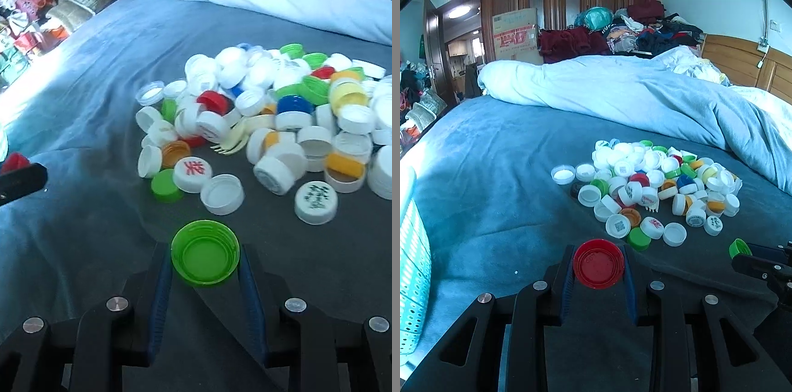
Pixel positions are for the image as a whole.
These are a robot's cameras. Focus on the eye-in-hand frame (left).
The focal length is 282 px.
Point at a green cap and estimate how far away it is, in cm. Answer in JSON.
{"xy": [205, 251], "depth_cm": 11.7}
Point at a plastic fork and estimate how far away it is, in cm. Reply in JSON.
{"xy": [233, 138], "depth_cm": 24.4}
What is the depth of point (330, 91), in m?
0.196
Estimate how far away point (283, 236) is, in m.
0.178
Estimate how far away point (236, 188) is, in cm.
20.5
